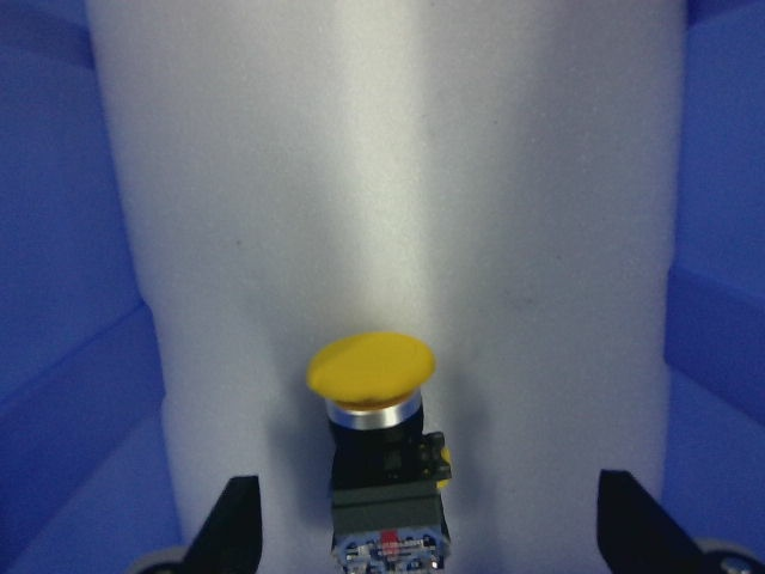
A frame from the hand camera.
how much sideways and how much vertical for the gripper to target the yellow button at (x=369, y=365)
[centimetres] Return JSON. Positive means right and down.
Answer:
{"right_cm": -1.7, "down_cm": -3.5}
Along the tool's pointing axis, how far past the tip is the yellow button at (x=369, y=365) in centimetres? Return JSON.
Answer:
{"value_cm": 1.0}
